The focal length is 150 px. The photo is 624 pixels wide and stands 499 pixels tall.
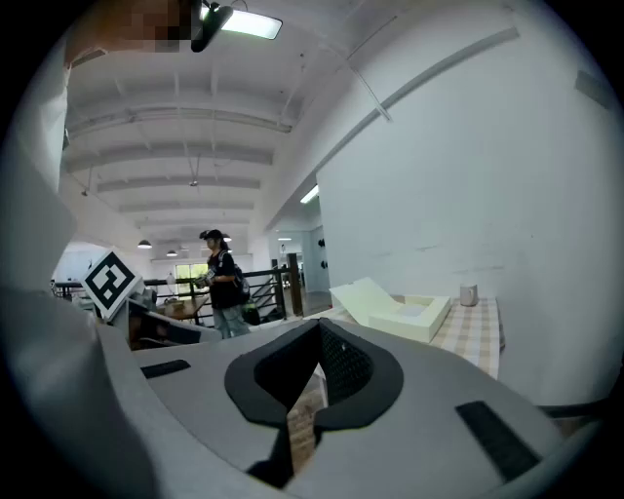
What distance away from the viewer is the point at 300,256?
18.109 ft

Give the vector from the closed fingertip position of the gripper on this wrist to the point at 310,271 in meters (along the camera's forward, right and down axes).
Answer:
(5.298, -0.218, 0.843)

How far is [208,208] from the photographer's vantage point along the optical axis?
4.225 metres

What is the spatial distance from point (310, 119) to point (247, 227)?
4.783 m

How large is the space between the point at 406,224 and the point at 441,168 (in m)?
0.394

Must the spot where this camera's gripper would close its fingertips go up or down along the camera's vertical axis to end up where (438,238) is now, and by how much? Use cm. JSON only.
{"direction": "up", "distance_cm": 10.2}

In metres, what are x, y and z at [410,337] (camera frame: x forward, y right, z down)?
(0.379, 0.300, 0.288)

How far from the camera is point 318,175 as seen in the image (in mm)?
1681

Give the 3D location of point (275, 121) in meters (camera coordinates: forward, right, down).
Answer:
(2.023, -0.706, -2.160)

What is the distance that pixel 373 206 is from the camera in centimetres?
104.3

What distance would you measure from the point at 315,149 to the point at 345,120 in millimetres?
549

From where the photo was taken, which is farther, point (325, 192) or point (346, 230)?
point (325, 192)

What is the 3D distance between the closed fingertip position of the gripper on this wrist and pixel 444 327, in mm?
574

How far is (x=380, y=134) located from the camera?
91.5 centimetres

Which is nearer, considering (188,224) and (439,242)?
(439,242)

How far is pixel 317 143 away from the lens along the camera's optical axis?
1548mm

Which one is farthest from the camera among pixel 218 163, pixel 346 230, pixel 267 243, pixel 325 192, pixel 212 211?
pixel 212 211

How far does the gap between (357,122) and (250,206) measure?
193.95 inches

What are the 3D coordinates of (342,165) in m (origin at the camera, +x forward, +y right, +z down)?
(1.302, 0.251, -0.791)

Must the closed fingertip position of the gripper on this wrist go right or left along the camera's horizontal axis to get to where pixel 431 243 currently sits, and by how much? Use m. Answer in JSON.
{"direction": "right", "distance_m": 0.651}

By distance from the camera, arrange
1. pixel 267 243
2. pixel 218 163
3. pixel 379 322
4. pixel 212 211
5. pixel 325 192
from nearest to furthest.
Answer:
pixel 379 322 → pixel 325 192 → pixel 218 163 → pixel 267 243 → pixel 212 211

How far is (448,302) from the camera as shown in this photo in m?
0.482

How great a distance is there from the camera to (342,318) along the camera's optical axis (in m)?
0.688

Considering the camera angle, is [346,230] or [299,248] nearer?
[346,230]

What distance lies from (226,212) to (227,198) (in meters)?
0.776

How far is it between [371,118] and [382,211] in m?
0.812

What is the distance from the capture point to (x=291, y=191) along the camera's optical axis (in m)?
2.235
